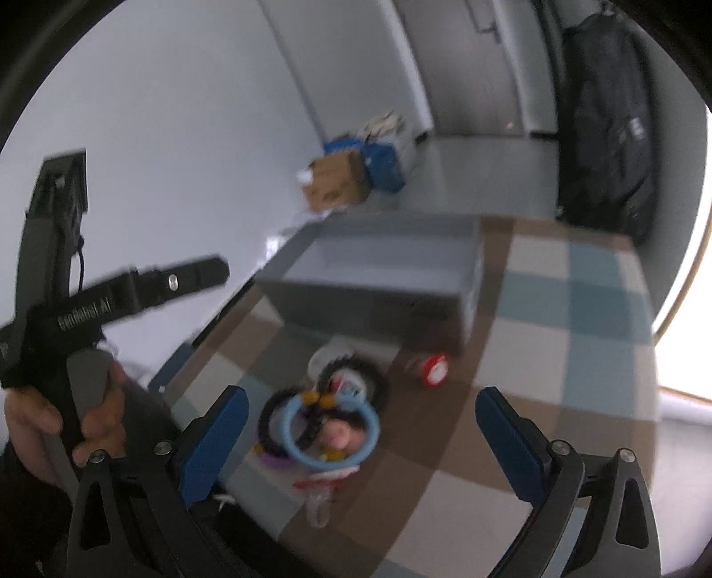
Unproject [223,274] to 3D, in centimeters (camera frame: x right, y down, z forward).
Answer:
(-7.8, -1.9, 13.8)

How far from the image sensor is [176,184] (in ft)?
2.44

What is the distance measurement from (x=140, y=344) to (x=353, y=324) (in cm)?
97.7

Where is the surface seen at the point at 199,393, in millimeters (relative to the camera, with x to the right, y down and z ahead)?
(-169, 87, 237)

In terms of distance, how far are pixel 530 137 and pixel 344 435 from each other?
2.53 m

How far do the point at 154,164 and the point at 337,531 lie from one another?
1.09 metres

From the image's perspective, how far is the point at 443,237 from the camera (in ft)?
0.75

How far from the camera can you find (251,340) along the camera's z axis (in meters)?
0.27

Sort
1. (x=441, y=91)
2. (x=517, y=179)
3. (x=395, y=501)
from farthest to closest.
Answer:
(x=441, y=91), (x=517, y=179), (x=395, y=501)

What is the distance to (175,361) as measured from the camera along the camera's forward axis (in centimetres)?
80.2

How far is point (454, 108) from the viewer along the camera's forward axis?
1815 mm

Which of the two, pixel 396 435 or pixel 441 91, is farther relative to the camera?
pixel 441 91

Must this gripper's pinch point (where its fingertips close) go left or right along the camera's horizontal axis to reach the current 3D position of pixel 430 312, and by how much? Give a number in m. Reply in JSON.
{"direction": "right", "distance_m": 0.040}

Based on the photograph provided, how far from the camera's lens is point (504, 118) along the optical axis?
5.367ft

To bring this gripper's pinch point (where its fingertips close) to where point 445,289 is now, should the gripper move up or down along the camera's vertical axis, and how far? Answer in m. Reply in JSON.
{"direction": "up", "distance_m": 0.054}

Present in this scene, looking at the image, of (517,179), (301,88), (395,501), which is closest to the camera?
(395,501)

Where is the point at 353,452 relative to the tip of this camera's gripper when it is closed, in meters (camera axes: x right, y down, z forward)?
(-0.008, 0.051, 0.023)

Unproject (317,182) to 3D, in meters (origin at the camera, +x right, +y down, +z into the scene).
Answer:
(-0.201, -0.553, 1.097)

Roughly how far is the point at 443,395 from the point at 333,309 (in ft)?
0.34

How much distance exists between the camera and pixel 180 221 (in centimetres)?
80.2

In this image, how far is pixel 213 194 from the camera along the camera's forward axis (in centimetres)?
87.5

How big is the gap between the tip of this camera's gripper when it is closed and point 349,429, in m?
0.04

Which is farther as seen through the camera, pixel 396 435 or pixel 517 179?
pixel 517 179

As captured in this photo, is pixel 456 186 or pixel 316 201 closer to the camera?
pixel 316 201

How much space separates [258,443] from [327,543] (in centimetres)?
8.5

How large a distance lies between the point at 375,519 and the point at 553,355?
0.523 feet

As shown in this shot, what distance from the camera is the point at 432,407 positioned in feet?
0.55
